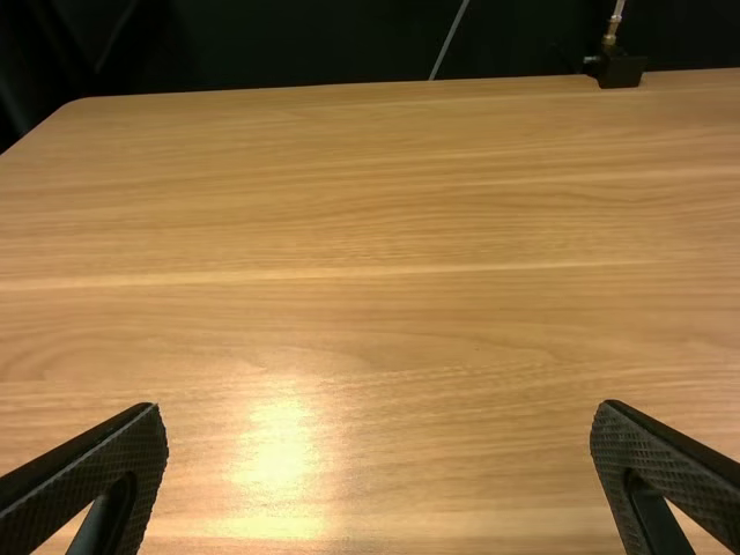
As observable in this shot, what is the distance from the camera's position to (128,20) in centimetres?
57.8

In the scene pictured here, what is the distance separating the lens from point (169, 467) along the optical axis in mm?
217

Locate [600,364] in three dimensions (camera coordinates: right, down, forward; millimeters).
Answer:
(125, 49, 249)

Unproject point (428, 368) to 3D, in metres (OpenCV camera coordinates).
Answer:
(0.030, 0.052, 0.252)

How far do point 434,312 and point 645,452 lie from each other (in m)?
0.215

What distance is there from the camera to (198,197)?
0.393 metres

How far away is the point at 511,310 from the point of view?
0.920ft

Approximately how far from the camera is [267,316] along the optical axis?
0.939ft

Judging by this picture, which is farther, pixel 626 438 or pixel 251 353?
pixel 251 353

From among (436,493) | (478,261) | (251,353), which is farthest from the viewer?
(478,261)

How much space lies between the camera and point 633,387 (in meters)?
0.237

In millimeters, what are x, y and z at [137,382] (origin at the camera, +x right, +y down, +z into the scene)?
(-134, 60, 254)

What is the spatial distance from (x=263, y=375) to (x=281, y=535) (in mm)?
86

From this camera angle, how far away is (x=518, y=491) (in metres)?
0.201

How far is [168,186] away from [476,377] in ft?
1.057

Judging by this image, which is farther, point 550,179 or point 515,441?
point 550,179

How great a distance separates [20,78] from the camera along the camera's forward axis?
0.566 metres

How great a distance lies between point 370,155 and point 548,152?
0.548 ft

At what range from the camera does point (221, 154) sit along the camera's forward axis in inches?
17.66

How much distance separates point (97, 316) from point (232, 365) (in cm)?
10.8

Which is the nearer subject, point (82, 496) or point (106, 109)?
point (82, 496)

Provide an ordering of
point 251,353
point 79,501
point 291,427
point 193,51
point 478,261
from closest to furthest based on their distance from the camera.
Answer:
1. point 79,501
2. point 291,427
3. point 251,353
4. point 478,261
5. point 193,51

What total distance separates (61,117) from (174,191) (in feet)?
0.864
